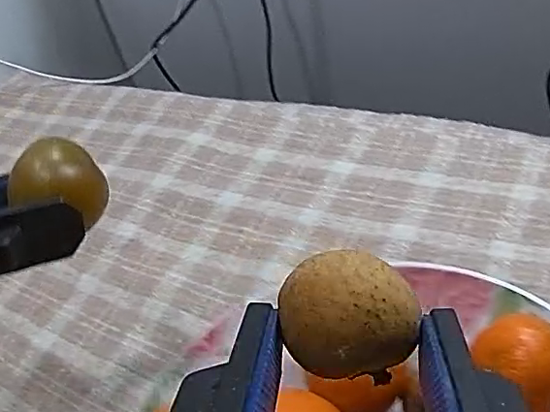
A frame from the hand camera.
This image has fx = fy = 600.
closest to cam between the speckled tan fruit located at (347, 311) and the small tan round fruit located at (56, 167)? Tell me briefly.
The speckled tan fruit is closer to the camera.
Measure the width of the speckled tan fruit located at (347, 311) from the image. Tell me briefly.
That'd be about 2.8cm.
